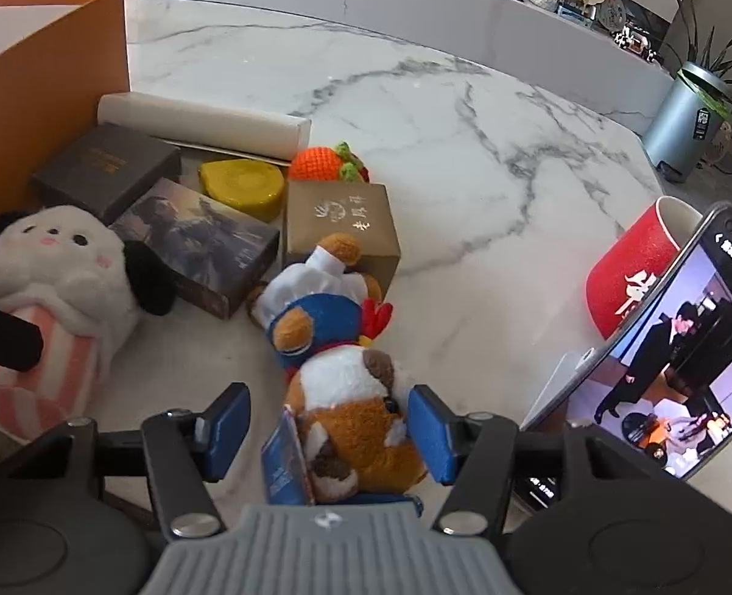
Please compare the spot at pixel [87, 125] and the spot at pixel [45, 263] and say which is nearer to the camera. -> the spot at pixel [45, 263]
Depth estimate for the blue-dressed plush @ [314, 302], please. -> ~192 millimeters
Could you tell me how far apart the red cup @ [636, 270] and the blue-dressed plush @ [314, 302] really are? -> ~200 millimeters
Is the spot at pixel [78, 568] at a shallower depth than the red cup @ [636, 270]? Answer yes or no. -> yes
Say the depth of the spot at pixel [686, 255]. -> ~139 millimeters
